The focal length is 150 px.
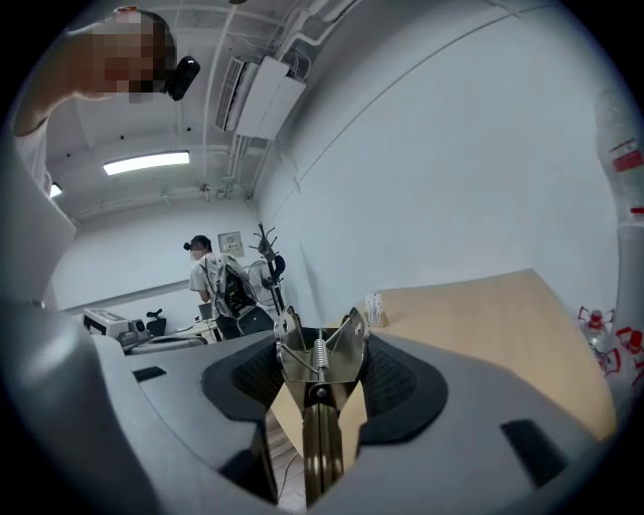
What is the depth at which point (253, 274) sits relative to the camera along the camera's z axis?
2.74m

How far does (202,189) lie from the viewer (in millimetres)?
2128

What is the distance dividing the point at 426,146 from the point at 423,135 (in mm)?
79

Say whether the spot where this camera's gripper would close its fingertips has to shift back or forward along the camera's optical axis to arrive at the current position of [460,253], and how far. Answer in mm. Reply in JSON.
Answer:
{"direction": "forward", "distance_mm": 585}

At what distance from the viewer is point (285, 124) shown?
184.0 centimetres

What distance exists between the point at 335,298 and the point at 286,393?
1.36m

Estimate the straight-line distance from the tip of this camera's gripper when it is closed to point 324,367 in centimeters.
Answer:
3.1

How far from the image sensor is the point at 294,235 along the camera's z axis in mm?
2156

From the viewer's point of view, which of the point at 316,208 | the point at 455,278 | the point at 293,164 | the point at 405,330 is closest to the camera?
the point at 405,330

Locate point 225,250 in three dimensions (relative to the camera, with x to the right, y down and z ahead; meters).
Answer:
(-2.020, -0.108, 2.843)

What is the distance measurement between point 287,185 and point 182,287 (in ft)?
8.91

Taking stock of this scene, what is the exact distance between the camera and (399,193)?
91.1cm

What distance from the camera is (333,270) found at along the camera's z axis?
1.61 metres

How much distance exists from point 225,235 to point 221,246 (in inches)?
10.07

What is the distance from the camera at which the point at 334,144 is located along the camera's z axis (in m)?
1.24

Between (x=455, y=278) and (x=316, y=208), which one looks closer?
(x=455, y=278)

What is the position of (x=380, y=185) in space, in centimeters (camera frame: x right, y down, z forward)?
(42.0, -51.4, 100.7)

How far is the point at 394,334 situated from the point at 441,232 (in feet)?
2.17

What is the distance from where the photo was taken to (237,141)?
5.883 ft

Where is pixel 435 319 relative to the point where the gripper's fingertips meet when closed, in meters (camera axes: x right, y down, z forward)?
(0.438, 0.191, 0.375)

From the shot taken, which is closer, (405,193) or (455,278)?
(455,278)

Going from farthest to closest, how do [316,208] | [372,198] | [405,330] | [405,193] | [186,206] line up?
[186,206]
[316,208]
[372,198]
[405,193]
[405,330]

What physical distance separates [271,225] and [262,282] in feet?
3.52

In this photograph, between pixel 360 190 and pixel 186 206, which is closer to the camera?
pixel 360 190

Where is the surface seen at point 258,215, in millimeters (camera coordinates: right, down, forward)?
(-1517, -945, 3324)

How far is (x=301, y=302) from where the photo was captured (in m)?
2.39

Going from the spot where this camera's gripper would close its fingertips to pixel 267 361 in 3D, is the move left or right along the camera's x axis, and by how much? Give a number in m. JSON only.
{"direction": "left", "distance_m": 0.024}
